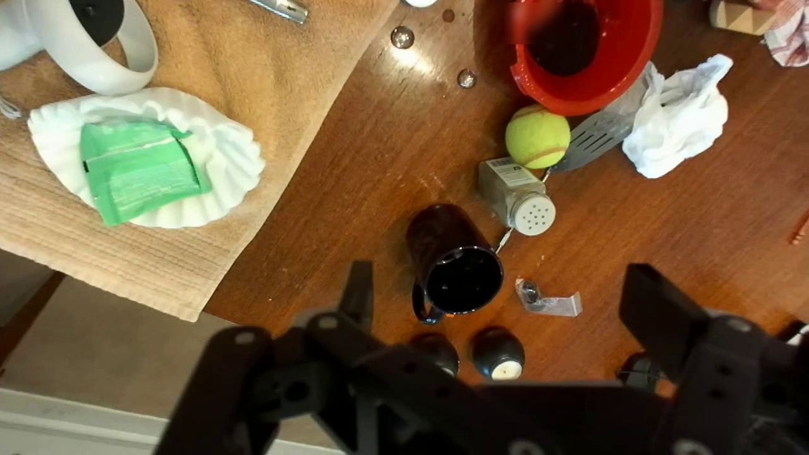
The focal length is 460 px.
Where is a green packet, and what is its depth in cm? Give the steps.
Pixel: (142, 174)
Edge pixels: (87, 180), (183, 145)
Size in the image = √((183 - 87)² + (180 - 145)²) = 102 px
True size ≈ 8.4 cm
Depth = focal length · true size / size in the image = 460 · 8.4 / 102 = 37.9 cm
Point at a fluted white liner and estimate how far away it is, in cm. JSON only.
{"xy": [232, 156], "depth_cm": 42.4}
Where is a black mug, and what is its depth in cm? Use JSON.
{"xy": [442, 237], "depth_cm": 46.3}
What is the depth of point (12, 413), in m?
1.369
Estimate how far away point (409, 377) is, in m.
0.088
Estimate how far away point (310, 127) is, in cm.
44.7
